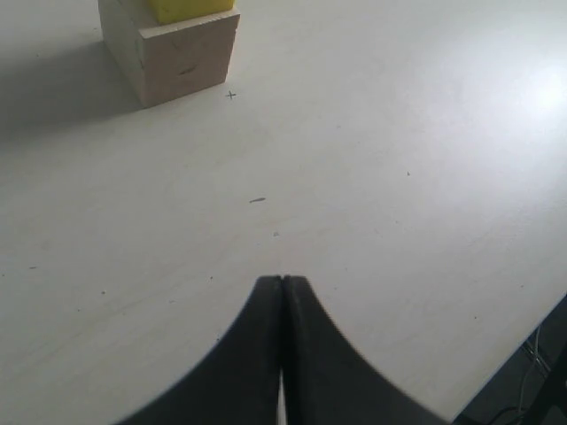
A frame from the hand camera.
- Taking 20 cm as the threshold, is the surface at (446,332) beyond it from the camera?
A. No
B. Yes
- B
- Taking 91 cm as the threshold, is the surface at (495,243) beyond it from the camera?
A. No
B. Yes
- A
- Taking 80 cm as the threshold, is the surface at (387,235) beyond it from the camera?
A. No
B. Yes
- A
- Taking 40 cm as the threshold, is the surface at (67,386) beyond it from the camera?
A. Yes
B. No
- B
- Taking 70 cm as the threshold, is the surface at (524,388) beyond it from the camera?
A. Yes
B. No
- B
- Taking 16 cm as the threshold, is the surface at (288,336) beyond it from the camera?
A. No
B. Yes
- A
